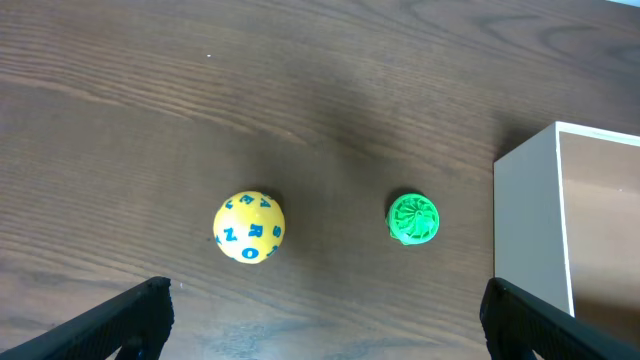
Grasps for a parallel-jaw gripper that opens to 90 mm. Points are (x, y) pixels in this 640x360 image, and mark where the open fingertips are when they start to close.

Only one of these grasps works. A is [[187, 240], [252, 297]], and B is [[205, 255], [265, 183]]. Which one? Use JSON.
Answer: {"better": "B", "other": "misses"}

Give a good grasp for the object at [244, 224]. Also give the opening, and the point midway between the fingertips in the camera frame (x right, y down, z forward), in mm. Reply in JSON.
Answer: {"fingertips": [[211, 254], [290, 204]], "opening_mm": 86, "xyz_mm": [-66, 45, 306]}

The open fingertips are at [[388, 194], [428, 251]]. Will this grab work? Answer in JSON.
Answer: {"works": true}

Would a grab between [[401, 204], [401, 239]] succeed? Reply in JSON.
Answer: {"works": false, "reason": "too_narrow"}

